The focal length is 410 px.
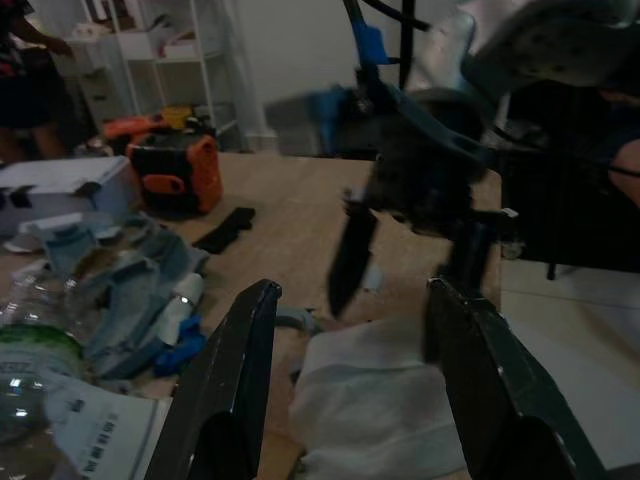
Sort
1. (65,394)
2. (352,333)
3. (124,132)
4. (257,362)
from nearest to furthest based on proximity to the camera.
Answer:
(257,362) → (65,394) → (352,333) → (124,132)

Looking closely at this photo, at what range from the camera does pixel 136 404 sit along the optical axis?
0.236 meters

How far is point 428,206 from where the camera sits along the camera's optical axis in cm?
22.4

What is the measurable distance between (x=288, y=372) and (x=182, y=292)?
115mm

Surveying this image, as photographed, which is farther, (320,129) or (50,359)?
(50,359)

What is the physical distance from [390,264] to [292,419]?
0.171 m

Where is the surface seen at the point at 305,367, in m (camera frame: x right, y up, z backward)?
(-0.013, -0.085, -0.267)

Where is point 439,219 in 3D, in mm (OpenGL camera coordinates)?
(63, 10, -228)

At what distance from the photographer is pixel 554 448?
0.062 m

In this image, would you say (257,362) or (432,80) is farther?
(432,80)

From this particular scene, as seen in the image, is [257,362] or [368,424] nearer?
[257,362]

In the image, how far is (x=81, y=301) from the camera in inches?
12.90

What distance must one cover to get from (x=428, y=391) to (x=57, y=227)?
387 mm

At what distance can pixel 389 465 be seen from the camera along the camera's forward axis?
0.222 meters

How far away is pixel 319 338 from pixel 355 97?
0.565ft

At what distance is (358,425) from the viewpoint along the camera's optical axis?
0.786ft

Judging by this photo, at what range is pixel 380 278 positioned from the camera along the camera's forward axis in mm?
358

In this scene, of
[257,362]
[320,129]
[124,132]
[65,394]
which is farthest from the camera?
[124,132]

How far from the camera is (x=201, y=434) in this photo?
0.063 m

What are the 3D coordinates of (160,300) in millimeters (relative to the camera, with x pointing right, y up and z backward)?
(-135, -51, -333)

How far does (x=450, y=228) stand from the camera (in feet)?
0.745

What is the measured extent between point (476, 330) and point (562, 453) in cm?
2.6
